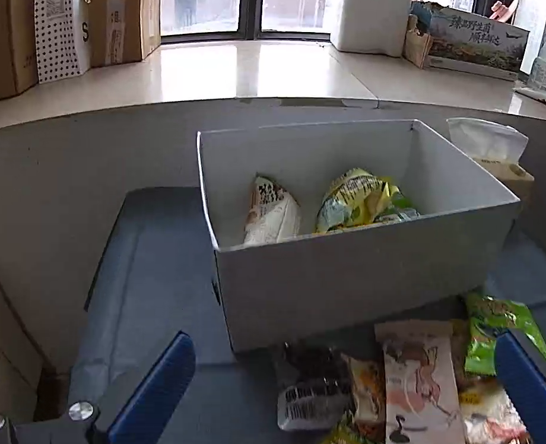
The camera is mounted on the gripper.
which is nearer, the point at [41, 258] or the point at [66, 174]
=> point at [66, 174]
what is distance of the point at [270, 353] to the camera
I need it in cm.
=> 31.1
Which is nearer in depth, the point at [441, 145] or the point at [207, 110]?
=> point at [441, 145]
